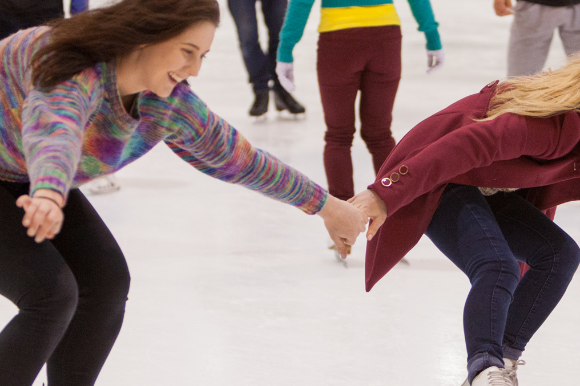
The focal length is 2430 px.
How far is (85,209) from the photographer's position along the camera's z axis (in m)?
4.02

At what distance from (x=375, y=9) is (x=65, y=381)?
307 cm

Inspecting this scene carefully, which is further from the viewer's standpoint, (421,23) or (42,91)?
(421,23)

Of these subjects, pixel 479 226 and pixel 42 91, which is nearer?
pixel 42 91

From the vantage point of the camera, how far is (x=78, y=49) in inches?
138

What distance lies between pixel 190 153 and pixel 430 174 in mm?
517

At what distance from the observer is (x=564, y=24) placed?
8.44 m

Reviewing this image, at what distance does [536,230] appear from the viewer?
15.1 ft

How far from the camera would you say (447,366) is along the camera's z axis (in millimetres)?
5384

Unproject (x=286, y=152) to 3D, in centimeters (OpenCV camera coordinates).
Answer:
(-2, -17, 992)

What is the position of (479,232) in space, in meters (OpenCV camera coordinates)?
(0.35, 0.07, 4.42)

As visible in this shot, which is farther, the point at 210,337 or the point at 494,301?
the point at 210,337

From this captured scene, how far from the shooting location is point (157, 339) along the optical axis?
5.72m

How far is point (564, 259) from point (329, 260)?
266cm

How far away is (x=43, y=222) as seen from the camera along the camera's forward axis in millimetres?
3149

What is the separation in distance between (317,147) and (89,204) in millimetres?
6107

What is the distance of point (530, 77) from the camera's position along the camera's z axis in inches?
182

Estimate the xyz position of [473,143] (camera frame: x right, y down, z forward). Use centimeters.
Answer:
(32, -9, 423)

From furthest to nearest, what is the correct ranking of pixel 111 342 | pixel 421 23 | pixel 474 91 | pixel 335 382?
pixel 474 91 → pixel 421 23 → pixel 335 382 → pixel 111 342

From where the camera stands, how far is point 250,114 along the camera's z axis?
11.2m

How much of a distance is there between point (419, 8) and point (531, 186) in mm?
2828

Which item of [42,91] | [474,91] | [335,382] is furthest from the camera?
[474,91]

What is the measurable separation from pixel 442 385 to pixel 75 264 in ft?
4.73
